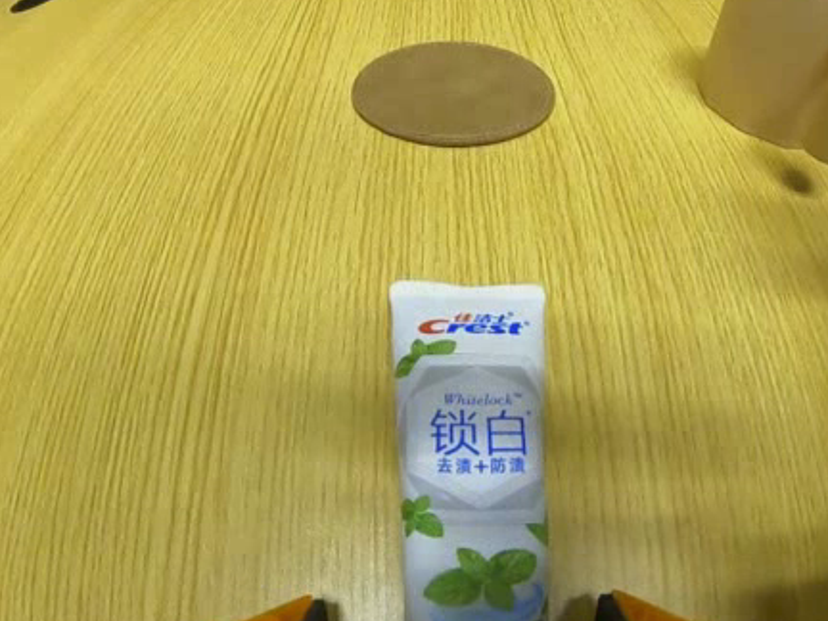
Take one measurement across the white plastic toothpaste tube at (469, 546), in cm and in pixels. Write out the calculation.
Physical size ≈ 3.0 cm
Edges: (403, 547), (546, 545)
Size in pixels = √((546 - 403)² + (547 - 545)²) = 143 px
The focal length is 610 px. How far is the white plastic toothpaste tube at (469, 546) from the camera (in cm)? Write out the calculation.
Distance = focal length × physical size / size in pixels = 610 × 3.0 / 143 = 12.8 cm
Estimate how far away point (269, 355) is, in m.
0.16
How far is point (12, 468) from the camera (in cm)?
13.8
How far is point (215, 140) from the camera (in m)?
0.21
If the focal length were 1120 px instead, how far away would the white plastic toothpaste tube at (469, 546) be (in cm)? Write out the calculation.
Distance = focal length × physical size / size in pixels = 1120 × 3.0 / 143 = 23.5 cm
